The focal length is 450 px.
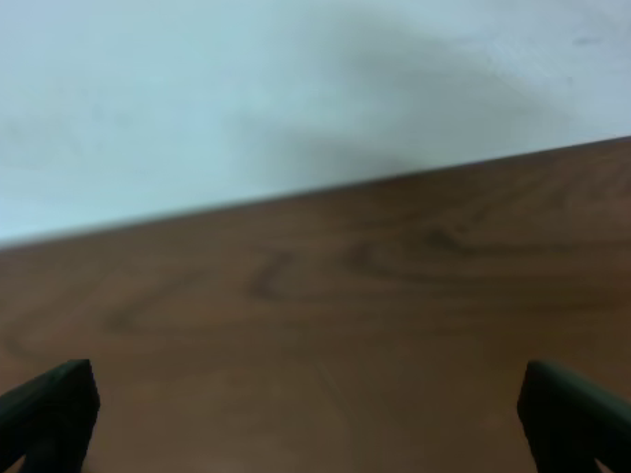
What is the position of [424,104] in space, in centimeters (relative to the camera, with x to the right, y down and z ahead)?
(8.7, -10.6, 35.7)

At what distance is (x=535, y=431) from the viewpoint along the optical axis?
0.294ft

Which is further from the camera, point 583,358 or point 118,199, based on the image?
point 118,199

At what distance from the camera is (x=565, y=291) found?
1.224 feet

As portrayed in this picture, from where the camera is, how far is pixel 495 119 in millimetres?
388

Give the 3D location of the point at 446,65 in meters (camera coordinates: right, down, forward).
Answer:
(0.095, -0.125, 0.324)

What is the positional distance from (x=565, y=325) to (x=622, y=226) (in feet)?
0.358

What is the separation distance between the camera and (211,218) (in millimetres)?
446

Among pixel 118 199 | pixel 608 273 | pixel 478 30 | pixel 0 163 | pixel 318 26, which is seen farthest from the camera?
pixel 118 199

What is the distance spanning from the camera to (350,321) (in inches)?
15.10

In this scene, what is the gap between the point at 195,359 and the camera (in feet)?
1.258

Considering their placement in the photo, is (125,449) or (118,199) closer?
(125,449)

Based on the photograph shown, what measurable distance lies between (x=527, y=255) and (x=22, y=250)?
49.6 centimetres

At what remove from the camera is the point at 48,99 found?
29.7cm

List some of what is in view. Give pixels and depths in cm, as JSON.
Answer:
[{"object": "pale wall", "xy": [213, 84], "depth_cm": 30.8}]

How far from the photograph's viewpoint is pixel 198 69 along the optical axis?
0.969ft

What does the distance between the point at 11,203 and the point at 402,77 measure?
0.356m

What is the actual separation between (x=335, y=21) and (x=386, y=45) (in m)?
0.043
